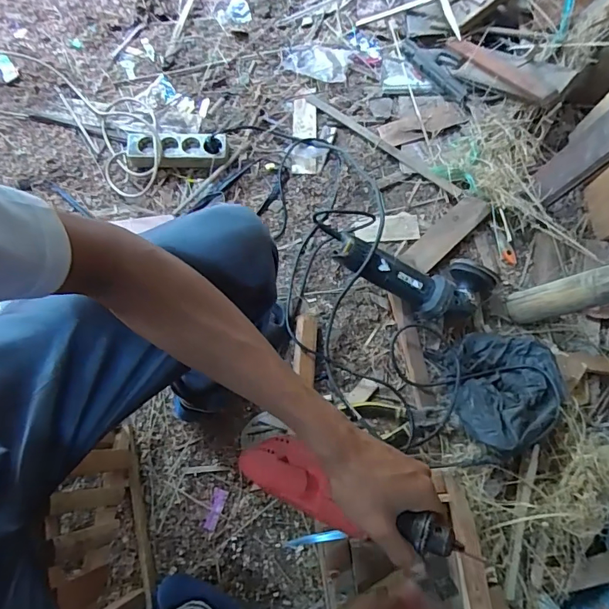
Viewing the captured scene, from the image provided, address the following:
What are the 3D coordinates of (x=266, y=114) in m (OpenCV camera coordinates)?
(-0.086, -0.427, 1.037)

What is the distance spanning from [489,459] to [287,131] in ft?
2.53

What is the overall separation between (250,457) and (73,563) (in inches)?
11.11

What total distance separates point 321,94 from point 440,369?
2.202 feet

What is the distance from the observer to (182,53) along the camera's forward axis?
109.7cm

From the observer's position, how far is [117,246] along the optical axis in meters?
0.34

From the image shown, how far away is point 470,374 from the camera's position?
794mm

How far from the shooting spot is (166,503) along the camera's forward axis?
0.77 meters

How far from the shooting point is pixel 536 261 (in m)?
0.89

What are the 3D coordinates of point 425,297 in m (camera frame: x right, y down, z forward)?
(0.212, -0.013, 0.807)

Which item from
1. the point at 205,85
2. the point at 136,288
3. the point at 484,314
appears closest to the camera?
the point at 136,288

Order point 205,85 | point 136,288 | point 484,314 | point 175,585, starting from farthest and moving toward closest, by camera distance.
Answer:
point 205,85 → point 484,314 → point 175,585 → point 136,288

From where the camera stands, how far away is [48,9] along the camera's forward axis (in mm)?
1137

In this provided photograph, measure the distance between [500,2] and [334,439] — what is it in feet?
3.56

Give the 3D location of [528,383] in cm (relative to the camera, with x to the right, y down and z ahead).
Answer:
(36.5, 13.0, 75.4)

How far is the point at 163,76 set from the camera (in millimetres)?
1066

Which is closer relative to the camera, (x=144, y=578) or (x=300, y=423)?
(x=300, y=423)

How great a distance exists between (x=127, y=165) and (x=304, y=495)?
2.710 ft

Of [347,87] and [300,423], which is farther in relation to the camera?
[347,87]

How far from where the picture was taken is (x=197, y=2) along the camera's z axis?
120.0 cm

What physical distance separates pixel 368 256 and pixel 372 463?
0.48 m

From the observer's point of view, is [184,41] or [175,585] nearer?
[175,585]

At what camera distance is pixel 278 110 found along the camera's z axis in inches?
41.26
